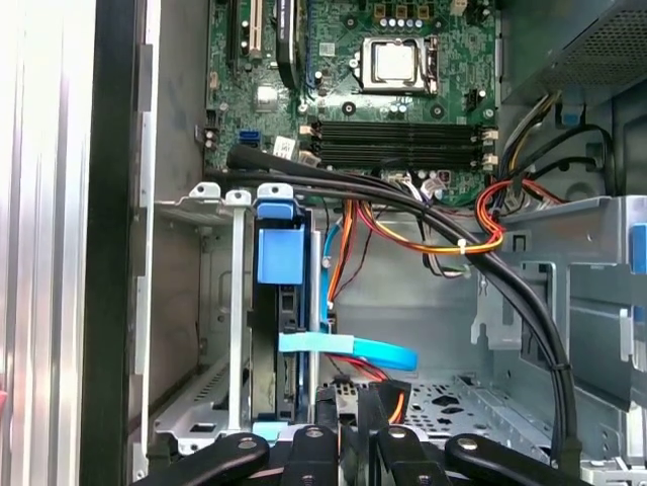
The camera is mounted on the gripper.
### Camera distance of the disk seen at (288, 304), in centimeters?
about 20.0 cm

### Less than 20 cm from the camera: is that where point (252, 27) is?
no

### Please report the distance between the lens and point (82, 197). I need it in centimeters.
about 34.8 cm

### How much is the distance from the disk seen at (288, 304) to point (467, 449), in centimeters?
about 11.2 cm

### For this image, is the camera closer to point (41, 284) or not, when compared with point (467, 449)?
no

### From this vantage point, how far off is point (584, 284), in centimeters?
about 29.2 cm

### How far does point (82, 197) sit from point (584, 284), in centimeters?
about 41.4 cm

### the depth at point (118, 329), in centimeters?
about 17.6 cm

